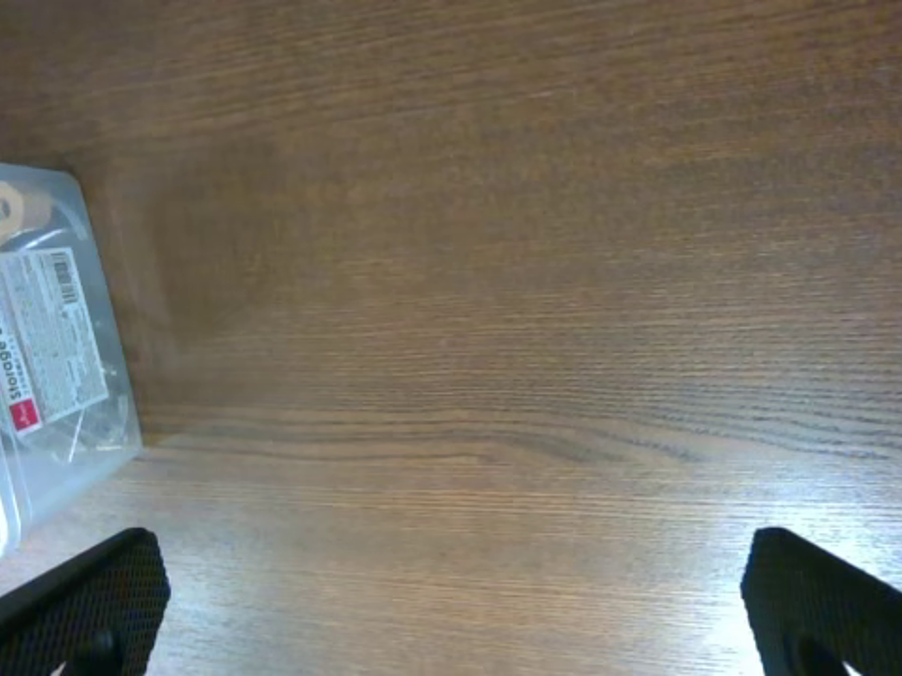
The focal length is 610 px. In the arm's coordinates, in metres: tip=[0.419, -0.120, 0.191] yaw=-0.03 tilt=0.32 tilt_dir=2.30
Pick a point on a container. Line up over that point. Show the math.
Container: pixel (25, 367)
Going straight down, the gripper lands at: (545, 327)
Gap right in the image ≈ -0.225 m
Gap up in the image ≈ -0.015 m
Image right, in the arm's axes = (cos(yaw), sin(yaw)) = (cos(-0.03), sin(-0.03)) = (1.000, -0.030)
Image up, in the arm's axes = (-sin(yaw), cos(yaw)) = (0.030, 1.000)
Move = gap right · image right + gap up · image up = -0.225 · (1.000, -0.030) + (-0.015) · (0.030, 1.000) = (-0.225, -0.008) m
Target = tip + move = (0.419, -0.120) + (-0.225, -0.008) = (0.194, -0.128) m
Length of the move = √((-0.225)² + (-0.008)²) = 0.225 m
Lined up already (within 0.02 m)? 0.225 ≥ 0.02, so no
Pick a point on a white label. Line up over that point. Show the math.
White label: pixel (29, 299)
Going straight down, the gripper lands at: (545, 327)
Gap right in the image ≈ -0.231 m
Gap up in the image ≈ 0.014 m
Image right, in the arm's axes = (cos(yaw), sin(yaw)) = (cos(-0.03), sin(-0.03)) = (1.000, -0.030)
Image up, in the arm's axes = (-sin(yaw), cos(yaw)) = (0.030, 1.000)
Move = gap right · image right + gap up · image up = -0.231 · (1.000, -0.030) + 0.014 · (0.030, 1.000) = (-0.231, 0.021) m
Target = tip + move = (0.419, -0.120) + (-0.231, 0.021) = (0.188, -0.099) m
Length of the move = √((-0.231)² + 0.021²) = 0.232 m
Lined up already (within 0.02 m)? 0.232 ≥ 0.02, so no
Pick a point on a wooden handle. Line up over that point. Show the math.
Wooden handle: pixel (12, 209)
Going straight down, the gripper lands at: (545, 327)
Gap right in the image ≈ -0.240 m
Gap up in the image ≈ 0.055 m
Image right, in the arm's axes = (cos(yaw), sin(yaw)) = (cos(-0.03), sin(-0.03)) = (1.000, -0.030)
Image up, in the arm's axes = (-sin(yaw), cos(yaw)) = (0.030, 1.000)
Move = gap right · image right + gap up · image up = -0.240 · (1.000, -0.030) + 0.055 · (0.030, 1.000) = (-0.238, 0.062) m
Target = tip + move = (0.419, -0.120) + (-0.238, 0.062) = (0.181, -0.058) m
Length of the move = √((-0.238)² + 0.062²) = 0.246 m
Lined up already (within 0.02 m)? 0.246 ≥ 0.02, so no
